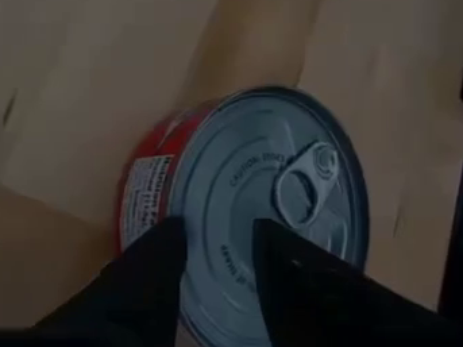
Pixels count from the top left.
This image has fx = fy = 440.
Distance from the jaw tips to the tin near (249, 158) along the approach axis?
Around 1.5 centimeters.
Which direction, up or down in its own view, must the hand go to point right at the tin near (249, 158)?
Up.
